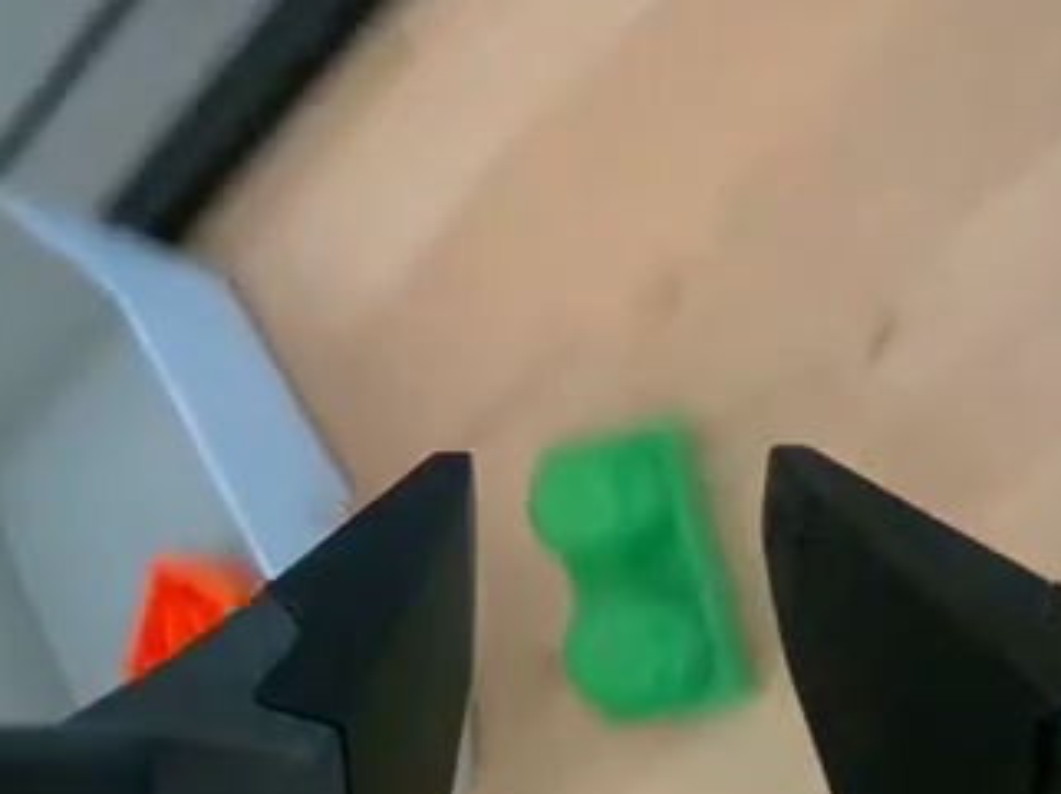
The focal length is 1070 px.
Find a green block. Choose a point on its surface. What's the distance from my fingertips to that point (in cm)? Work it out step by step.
Where the fingertips would meet: at (621, 500), depth: about 11.0 cm
Green block: at (640, 578), depth: about 22.3 cm
Forward = object depth - fingertip depth = 22.3 - 11.0 = 11.3 cm
Right of the fingertips: about 1.5 cm
Down from the fingertips: about 3.6 cm
Straight-line distance = sqrt(forward^2 + right^2 + down^2) = sqrt(11.3^2 + 1.5^2 + 3.6^2) = 12.0 cm
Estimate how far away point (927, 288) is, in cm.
23.1
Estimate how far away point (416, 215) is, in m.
0.293
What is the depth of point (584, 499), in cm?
22.5
